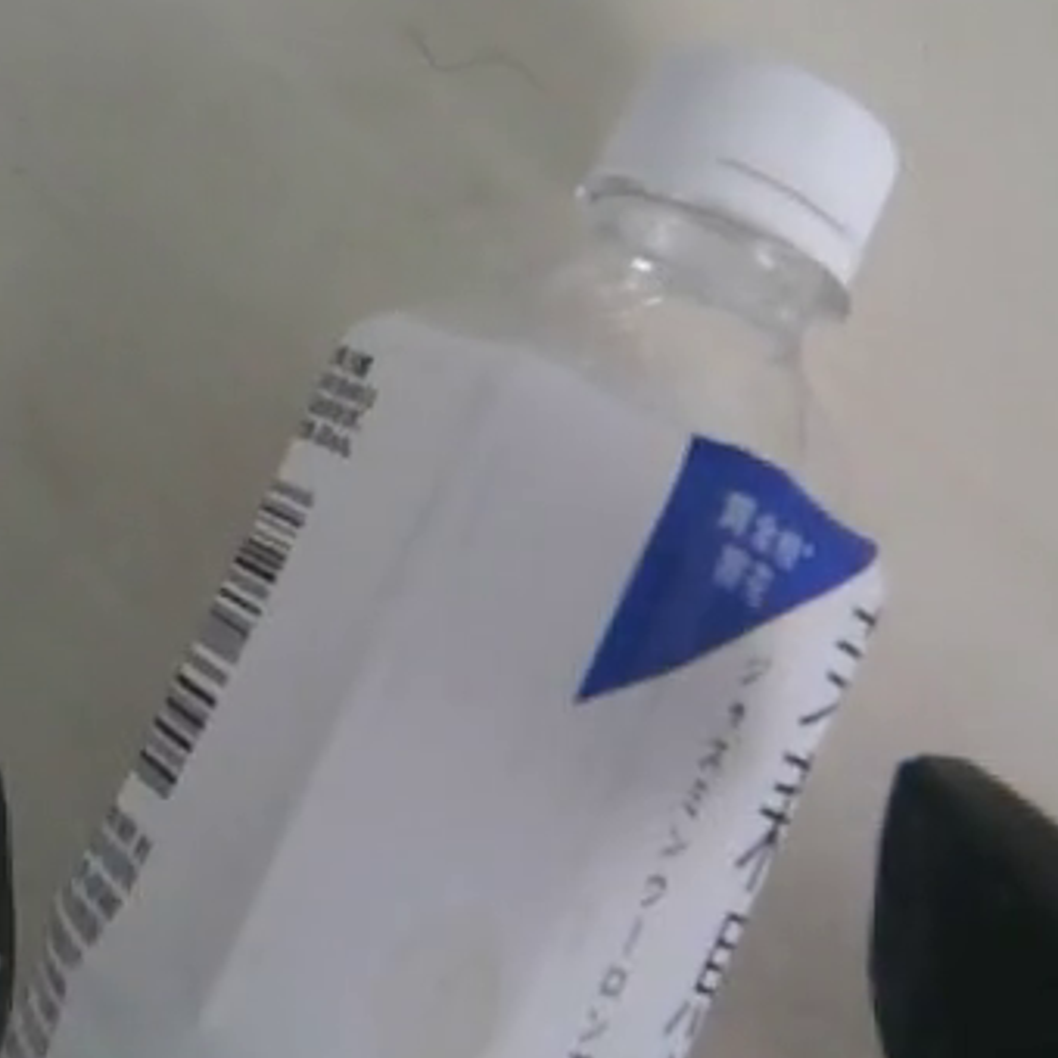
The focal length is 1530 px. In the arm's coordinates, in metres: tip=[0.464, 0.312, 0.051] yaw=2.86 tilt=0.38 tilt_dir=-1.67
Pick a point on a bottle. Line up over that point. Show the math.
Bottle: pixel (399, 919)
Where the gripper would land: (466, 827)
Offset right in the image ≈ -0.006 m
Offset up in the image ≈ -0.008 m
Image right, in the arm's axes = (cos(yaw), sin(yaw)) = (cos(2.86), sin(2.86)) = (-0.961, 0.278)
Image up, in the arm's axes = (-sin(yaw), cos(yaw)) = (-0.278, -0.961)
Move = offset right × image right + offset up × image up = -0.006 × (-0.961, 0.278) + (-0.008) × (-0.278, -0.961) = (0.008, 0.006) m
Goal = tip + move = (0.464, 0.312) + (0.008, 0.006) = (0.472, 0.318) m
Distance to move = √(0.008² + 0.006²) = 0.010 m
Lined up before moving (within 0.02 m)? 0.010 < 0.02, so yes
